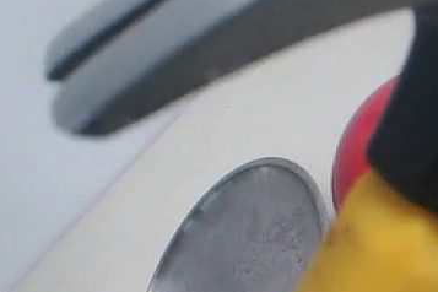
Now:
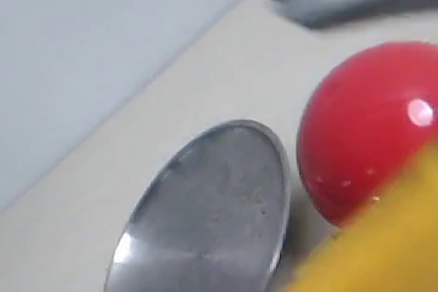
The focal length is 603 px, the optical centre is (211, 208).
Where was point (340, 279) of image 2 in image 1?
moved
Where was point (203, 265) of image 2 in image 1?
out of view
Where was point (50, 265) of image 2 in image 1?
out of view
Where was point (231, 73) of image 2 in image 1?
[252, 108]
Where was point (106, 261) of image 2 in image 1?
out of view
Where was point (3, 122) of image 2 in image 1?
[22, 179]
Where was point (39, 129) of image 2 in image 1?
[60, 183]
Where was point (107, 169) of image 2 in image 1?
[131, 220]
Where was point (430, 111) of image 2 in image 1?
out of view
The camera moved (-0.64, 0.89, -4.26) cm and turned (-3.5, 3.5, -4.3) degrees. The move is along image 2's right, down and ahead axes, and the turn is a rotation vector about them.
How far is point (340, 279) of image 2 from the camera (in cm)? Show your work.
Same point in image 1: it moved, so can't triangulate
Depth by eye ≈ 11.8 cm
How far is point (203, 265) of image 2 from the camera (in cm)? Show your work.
Same point in image 1: out of view, so can't triangulate
Depth by eye ≈ 42.0 cm
